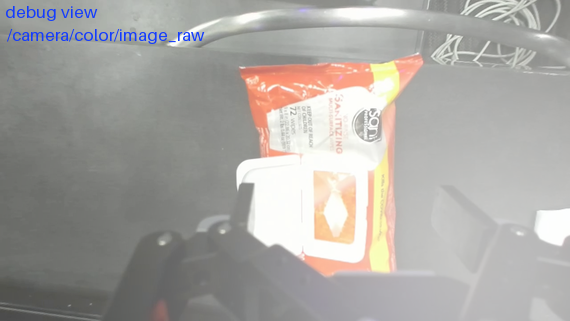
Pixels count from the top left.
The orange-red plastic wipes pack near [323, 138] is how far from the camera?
approximately 31.0 cm

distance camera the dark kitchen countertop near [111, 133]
approximately 35.0 cm

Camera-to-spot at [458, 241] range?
approximately 13.7 cm

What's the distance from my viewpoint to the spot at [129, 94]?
approximately 33.7 cm

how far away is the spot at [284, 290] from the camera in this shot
approximately 7.9 cm

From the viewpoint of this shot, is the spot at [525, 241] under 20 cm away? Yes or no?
yes

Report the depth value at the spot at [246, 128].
approximately 35.0 cm

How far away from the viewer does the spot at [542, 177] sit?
approximately 37.4 cm

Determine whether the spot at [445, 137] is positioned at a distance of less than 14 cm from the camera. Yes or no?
no

